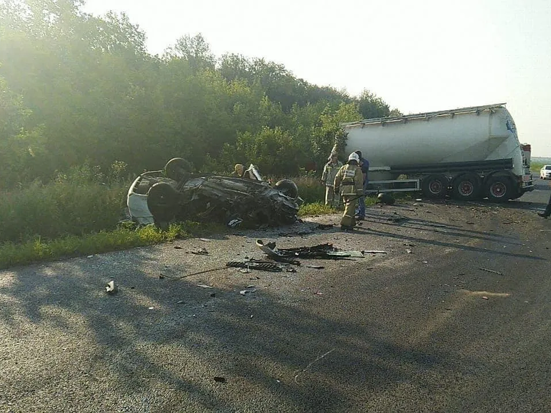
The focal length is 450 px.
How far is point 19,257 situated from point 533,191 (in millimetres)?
27406

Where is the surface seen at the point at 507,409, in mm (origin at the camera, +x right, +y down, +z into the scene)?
(1578, 1383, 3005)

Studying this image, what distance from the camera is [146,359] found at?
12.5ft

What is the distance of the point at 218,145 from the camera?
28.7 m

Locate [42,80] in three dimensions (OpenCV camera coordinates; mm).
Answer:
(-10877, -5909, 22037)

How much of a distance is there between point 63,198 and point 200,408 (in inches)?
397

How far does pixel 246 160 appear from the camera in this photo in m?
24.1

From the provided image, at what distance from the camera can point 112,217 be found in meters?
12.2

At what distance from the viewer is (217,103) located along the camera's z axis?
1211 inches

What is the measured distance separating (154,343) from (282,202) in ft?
25.4

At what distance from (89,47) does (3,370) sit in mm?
26053

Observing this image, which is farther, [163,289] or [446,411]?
[163,289]

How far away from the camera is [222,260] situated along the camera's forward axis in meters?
7.75

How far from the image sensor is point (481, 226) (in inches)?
479

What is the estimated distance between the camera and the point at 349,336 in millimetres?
4292

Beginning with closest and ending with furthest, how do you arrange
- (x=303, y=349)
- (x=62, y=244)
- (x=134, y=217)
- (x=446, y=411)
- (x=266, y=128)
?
(x=446, y=411) → (x=303, y=349) → (x=62, y=244) → (x=134, y=217) → (x=266, y=128)

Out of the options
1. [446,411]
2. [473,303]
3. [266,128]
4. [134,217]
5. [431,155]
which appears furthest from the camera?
[266,128]

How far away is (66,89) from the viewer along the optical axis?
21837mm

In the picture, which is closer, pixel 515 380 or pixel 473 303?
pixel 515 380

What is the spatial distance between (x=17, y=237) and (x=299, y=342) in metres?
8.47

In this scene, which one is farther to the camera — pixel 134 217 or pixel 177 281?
pixel 134 217

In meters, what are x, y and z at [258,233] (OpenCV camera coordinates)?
(-0.39, 0.65, 10.88)

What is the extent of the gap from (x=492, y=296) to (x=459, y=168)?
49.8ft
